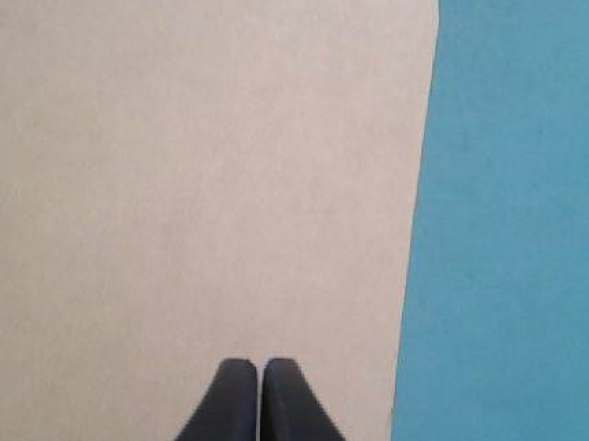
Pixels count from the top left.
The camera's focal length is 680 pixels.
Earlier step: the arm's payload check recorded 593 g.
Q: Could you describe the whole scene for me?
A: A plain beige surface fills most of the view, with a blue area running down the right side. Two dark gripper fingers poke up from the bottom edge, and they don't appear to be holding anything.
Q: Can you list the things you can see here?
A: I can see a plain beige surface, a blue surface and two dark gripper fingers.
Q: Distance of the point at (90, 206) from the lens?
A: About 31.7 cm.
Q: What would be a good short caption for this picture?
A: Dark gripper over beige and blue surfaces
Q: How far from the camera would you say the point at (8, 2) is?
A: About 33.9 cm.
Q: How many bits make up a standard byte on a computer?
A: Eight bits
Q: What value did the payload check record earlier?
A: The payload check recorded 593 g.
Q: Say the depth of the point at (263, 106).
A: About 35.0 cm.
